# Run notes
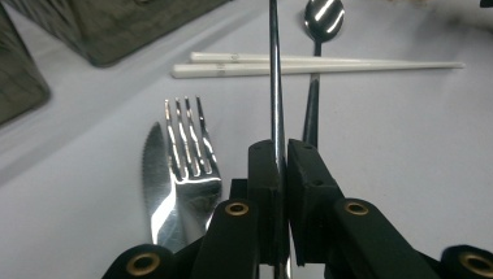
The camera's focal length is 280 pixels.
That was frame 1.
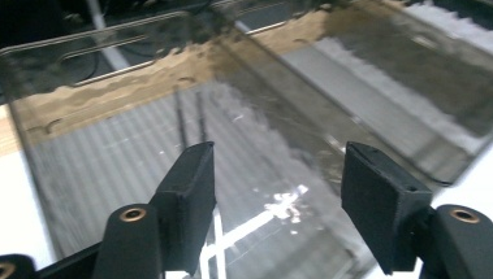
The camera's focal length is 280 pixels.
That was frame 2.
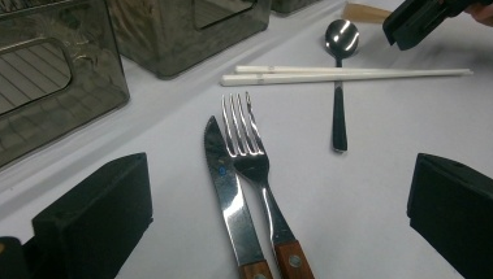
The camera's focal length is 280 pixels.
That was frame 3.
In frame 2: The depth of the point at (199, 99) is 300 mm.
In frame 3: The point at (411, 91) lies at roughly 256 mm from the camera.
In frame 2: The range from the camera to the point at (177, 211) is 70 mm.
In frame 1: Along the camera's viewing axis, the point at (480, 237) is 158 mm out.
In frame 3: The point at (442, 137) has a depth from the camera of 215 mm.
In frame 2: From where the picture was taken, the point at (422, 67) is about 298 mm away.
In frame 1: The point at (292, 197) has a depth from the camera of 87 mm.
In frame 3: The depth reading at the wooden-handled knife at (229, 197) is 157 mm.
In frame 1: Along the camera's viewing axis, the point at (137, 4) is 178 mm out.
